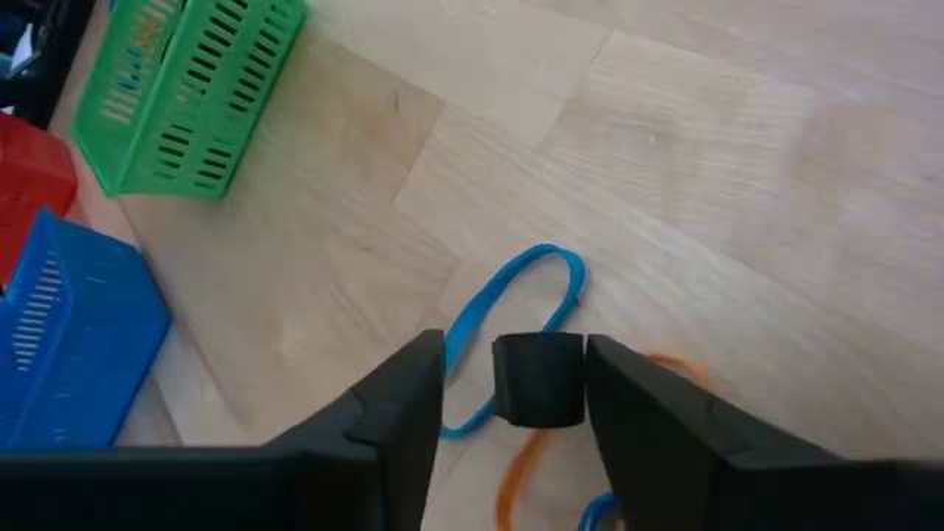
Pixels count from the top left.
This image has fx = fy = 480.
the green basket located at 192,56 offset left or right of the jaws (centimeters; positive means right): -15
distance from camera to the green basket located at 192,56 (centimeters): 23
the blue basket located at 83,309 sideways correction (centimeters; count right as positive): -22
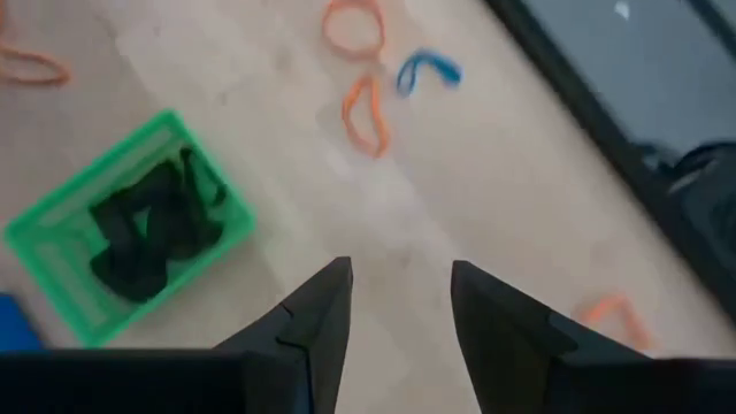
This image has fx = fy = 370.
the green basket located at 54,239 offset left or right of the jaws (centimeters; positive means right): -26
distance from camera to the green basket (centimeters): 29
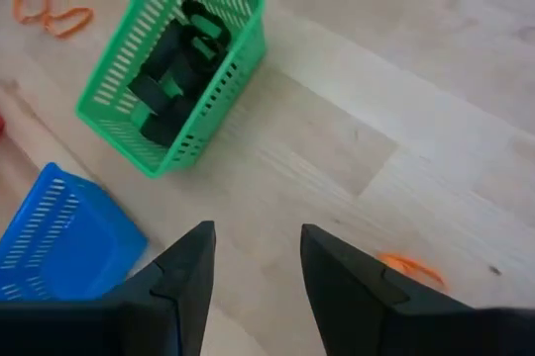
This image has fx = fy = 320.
the blue basket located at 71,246 offset left or right of the jaws (centimeters; count right as positive): -18
distance from camera to the blue basket (centimeters): 34
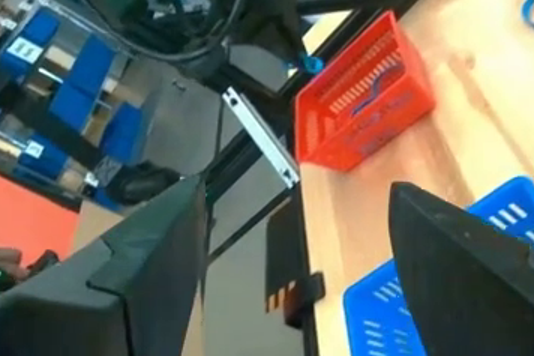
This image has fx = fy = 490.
the blue basket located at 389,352 offset left or right of the jaws (centimeters; count right as positive): 8
distance from camera to the blue basket (centimeters): 32
